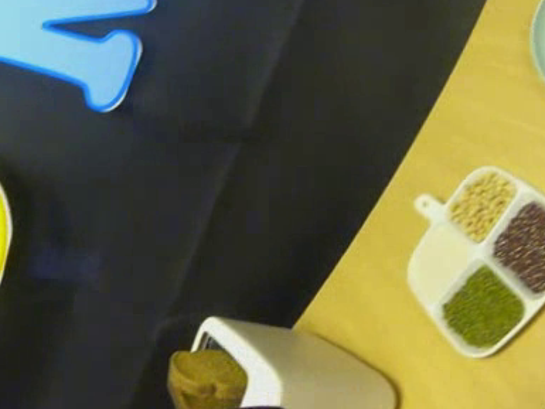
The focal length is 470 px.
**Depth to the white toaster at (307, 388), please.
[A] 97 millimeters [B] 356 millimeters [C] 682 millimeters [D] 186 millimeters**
[B] 356 millimeters

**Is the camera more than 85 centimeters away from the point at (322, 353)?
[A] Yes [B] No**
[B] No

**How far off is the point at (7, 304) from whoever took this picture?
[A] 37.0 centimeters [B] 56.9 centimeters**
[B] 56.9 centimeters

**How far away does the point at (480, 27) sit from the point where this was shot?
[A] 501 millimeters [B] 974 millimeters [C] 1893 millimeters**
[A] 501 millimeters

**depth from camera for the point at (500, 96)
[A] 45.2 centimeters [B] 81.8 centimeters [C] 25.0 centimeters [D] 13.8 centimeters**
[A] 45.2 centimeters

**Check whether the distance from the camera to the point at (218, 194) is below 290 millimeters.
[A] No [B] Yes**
[A] No

